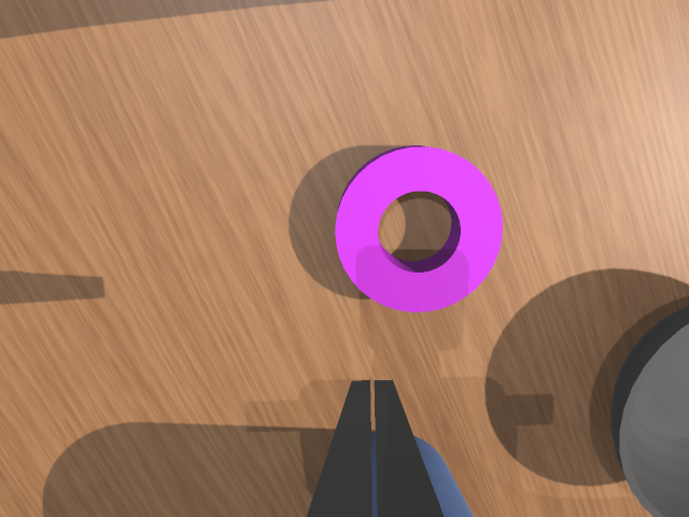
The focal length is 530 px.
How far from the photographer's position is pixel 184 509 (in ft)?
0.833

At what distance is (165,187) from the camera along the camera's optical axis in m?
0.219

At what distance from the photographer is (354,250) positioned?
205 millimetres

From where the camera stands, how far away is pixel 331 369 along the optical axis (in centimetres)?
23.7

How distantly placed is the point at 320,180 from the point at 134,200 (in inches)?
3.01

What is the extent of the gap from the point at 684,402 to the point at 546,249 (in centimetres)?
9.8

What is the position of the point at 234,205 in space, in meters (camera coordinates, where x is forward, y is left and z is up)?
(0.220, 0.045, 0.022)

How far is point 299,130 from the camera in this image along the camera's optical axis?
213 millimetres

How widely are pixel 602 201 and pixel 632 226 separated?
18mm

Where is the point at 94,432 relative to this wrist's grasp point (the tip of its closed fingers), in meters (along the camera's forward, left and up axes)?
(0.119, 0.120, -0.046)

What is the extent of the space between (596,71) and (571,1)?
0.029 metres

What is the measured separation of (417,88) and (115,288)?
150 mm

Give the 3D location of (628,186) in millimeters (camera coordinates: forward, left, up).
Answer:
(217, -119, 30)

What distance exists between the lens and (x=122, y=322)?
23.2 centimetres

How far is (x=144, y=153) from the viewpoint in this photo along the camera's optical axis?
0.707 feet

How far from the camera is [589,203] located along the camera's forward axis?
0.717ft

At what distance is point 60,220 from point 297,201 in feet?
0.319

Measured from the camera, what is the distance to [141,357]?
0.774 feet

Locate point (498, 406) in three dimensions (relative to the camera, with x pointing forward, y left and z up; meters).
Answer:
(0.241, -0.071, -0.068)

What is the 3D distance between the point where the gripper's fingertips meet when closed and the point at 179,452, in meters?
0.157
